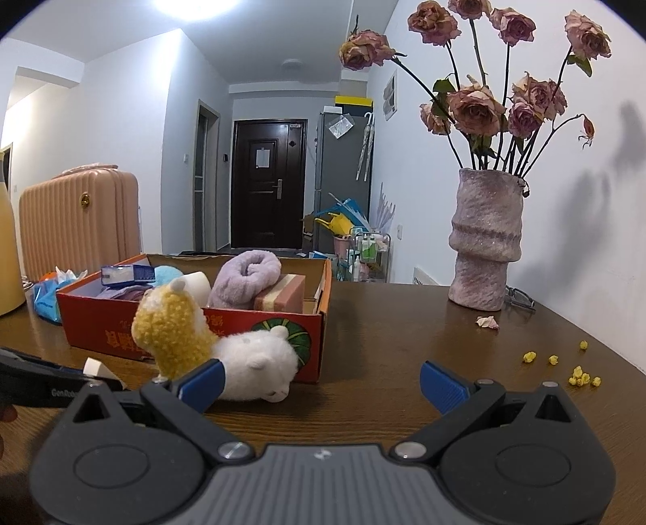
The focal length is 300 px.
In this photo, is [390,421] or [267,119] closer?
[390,421]

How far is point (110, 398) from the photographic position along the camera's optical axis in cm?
6.5

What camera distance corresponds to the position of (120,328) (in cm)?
26.1

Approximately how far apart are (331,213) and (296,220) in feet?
6.71

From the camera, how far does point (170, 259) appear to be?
0.47 meters

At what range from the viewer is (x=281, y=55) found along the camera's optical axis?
9.294 ft

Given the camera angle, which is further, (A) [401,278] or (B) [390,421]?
(A) [401,278]

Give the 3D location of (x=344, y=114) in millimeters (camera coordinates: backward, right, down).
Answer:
(-2654, 203, -1782)

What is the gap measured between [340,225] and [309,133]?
8.401ft

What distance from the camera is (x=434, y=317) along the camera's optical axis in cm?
44.5

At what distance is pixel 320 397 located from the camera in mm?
255

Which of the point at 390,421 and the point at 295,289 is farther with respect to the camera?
the point at 295,289

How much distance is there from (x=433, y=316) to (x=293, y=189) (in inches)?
176.44

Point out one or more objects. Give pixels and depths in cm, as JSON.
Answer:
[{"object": "purple towel", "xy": [244, 277], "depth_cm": 28.0}, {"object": "box", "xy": [232, 322], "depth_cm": 25.1}, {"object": "pink sponge", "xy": [281, 298], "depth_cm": 28.3}]

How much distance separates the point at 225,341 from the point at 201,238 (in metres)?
3.87

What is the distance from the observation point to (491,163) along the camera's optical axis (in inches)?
16.68

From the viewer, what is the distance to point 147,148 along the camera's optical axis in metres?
2.24

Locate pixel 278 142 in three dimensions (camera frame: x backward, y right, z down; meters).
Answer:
(-4.309, -0.722, -2.355)
